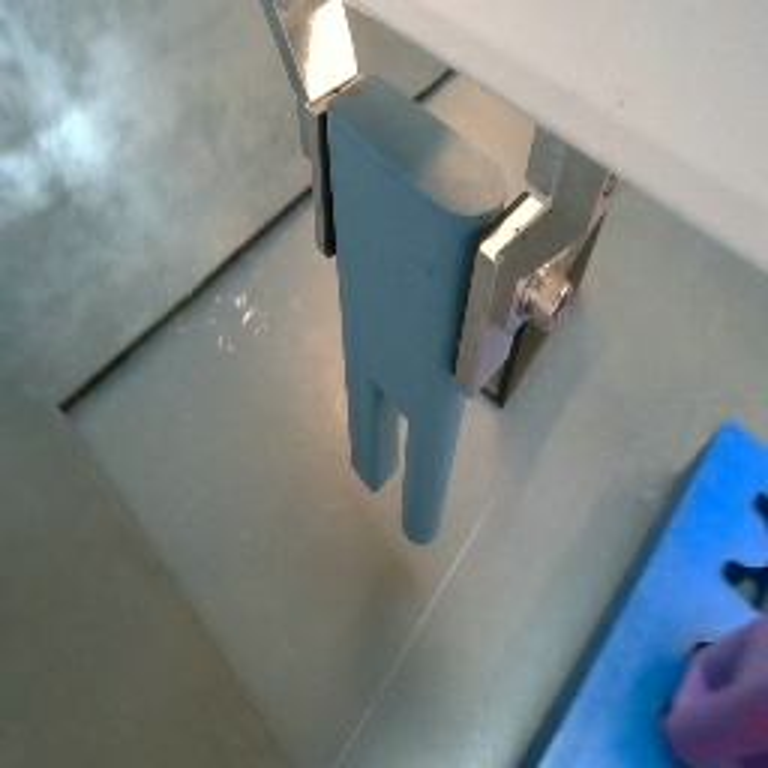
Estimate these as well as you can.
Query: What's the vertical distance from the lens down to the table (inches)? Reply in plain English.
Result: The camera is 10.8 inches above the table.
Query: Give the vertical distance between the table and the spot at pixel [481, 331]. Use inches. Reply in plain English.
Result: Relative to the table, the height of the spot at pixel [481, 331] is 7.2 inches.
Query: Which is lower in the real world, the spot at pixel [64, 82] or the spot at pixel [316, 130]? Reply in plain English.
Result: The one that's lower is the spot at pixel [64, 82].
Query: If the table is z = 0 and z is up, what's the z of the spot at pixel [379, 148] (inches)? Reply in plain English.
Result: Measured up from the table, the spot at pixel [379, 148] is at 8.0 inches.
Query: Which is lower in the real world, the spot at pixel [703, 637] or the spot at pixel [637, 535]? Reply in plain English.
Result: Of the spot at pixel [703, 637] and the spot at pixel [637, 535], the spot at pixel [637, 535] is lower.
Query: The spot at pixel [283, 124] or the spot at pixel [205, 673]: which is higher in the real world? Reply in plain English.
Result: The one that's higher is the spot at pixel [283, 124].
